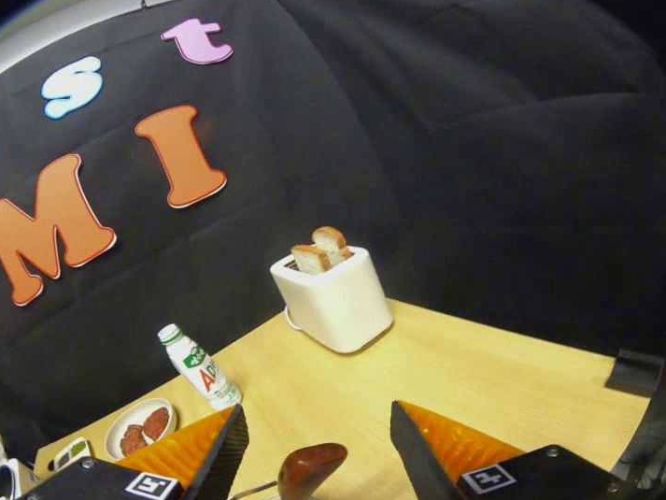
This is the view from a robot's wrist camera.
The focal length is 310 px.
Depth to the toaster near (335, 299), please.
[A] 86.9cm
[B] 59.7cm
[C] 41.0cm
C

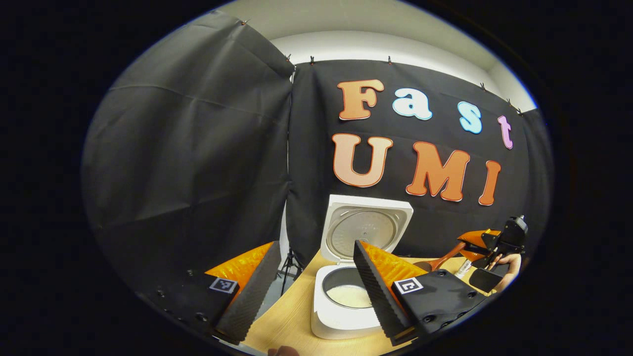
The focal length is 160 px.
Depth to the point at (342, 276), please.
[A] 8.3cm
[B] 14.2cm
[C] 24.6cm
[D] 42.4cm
D

